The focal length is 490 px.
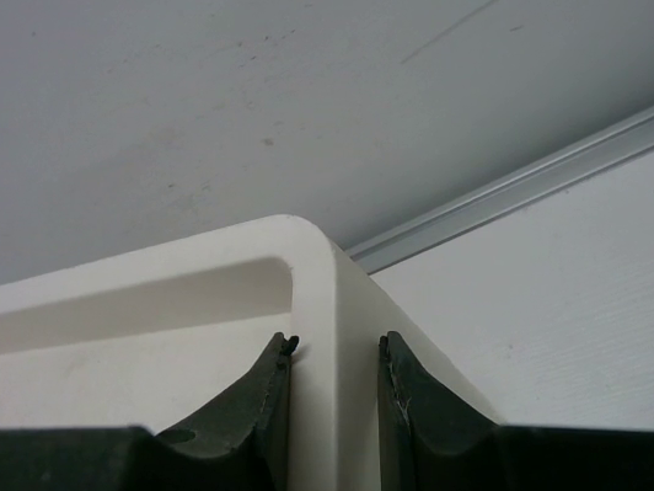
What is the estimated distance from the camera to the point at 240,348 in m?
0.188

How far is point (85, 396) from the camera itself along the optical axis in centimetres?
21.6

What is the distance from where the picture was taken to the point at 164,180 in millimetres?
437

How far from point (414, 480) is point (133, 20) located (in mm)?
355

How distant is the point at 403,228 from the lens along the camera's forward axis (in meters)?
0.499

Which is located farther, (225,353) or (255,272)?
(225,353)

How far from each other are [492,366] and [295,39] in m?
0.287

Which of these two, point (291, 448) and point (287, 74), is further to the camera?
point (287, 74)

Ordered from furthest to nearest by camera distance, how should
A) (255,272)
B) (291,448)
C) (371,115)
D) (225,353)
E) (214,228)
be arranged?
(214,228)
(371,115)
(225,353)
(255,272)
(291,448)

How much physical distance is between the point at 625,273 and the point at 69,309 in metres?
0.364

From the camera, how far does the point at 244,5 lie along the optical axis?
0.335m

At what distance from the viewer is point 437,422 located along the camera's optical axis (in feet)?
0.259

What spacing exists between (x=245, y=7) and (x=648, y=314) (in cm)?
35.2

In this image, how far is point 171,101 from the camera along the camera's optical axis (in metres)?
0.381

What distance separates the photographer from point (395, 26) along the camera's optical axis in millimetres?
360

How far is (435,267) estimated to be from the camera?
44.2 cm

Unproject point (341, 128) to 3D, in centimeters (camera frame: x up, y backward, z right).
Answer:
(10.0, -42.1, 1.2)

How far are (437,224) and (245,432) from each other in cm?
42.6

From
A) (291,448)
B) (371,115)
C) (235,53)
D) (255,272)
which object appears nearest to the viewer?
(291,448)

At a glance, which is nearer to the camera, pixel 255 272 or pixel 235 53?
pixel 255 272

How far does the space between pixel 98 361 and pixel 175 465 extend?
8.08 inches

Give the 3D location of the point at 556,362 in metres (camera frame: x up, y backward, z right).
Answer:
(-0.086, -0.346, 0.169)

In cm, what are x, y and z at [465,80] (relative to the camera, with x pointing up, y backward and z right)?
(13.6, -40.1, 11.4)
